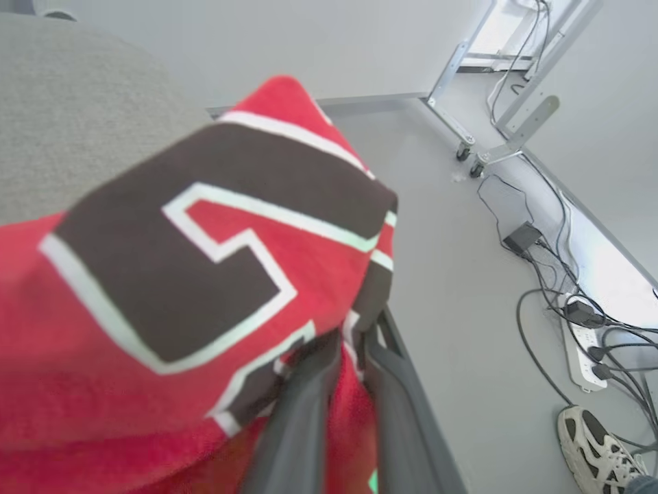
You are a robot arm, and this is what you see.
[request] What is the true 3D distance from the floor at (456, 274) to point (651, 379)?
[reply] 45.9 centimeters
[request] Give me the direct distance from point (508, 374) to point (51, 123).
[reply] 70.7 centimeters
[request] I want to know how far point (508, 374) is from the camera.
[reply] 60.7 centimeters
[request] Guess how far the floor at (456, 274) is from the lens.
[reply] 70.4 centimeters
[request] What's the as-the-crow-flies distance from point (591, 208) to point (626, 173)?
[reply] 11.4 centimeters
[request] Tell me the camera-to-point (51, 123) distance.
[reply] 21.8 centimeters
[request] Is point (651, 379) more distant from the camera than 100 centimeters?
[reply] No
